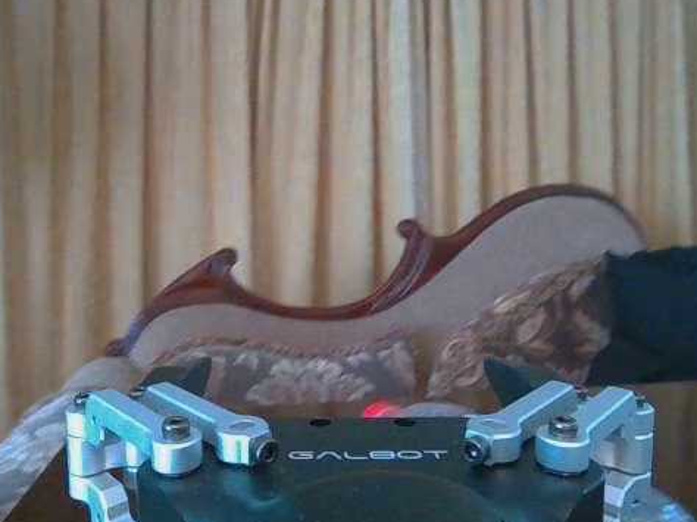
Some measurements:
Query: Can you estimate how far the surface at (477, 174) is from the surface at (593, 116)? Use a full sentence.
Result: The straight-line distance between the surface at (593, 116) and the surface at (477, 174) is 0.58 m.
Query: Looking at this photo, would you say the surface at (472, 134) is nearer to the camera than the surface at (28, 427)? Write 1 for yes and 0 for no.
Result: 0
Query: Using depth, how far is the surface at (28, 427) from the surface at (472, 134)? Use a full sentence.
Result: Going straight from the surface at (28, 427) to the surface at (472, 134) covers 1.89 m.
Query: please estimate depth for the surface at (174, 16)
Use a full sentence.
Result: The scene depth at the surface at (174, 16) is 2.11 m.
Query: What's the distance between the surface at (174, 16) and the surface at (203, 233)? Use a full sentence.
Result: From the surface at (174, 16) to the surface at (203, 233) it is 0.83 m.
Query: Distance from camera to the surface at (477, 174): does it exceed 1 m? Write 1 for yes and 0 for no.
Result: 1
Query: Let me know whether the surface at (203, 233) is farther from the camera than 1.7 m. Write 1 for yes and 0 for no.
Result: 1
Query: How far does the camera sit from the surface at (327, 227)? Use a full sentence.
Result: Along the camera's viewing axis, the surface at (327, 227) is 2.29 m out.
